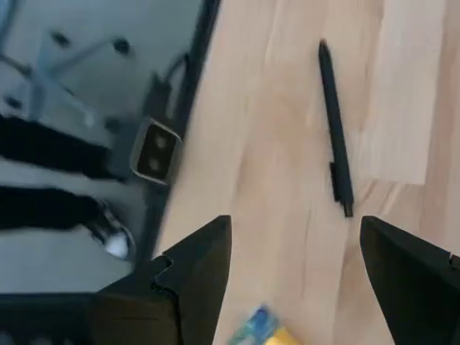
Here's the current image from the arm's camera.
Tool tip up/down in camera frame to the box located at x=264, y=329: Down.
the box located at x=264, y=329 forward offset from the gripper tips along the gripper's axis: 7 centimetres.
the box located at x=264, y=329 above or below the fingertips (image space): Below.
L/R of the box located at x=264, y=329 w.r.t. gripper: Left.
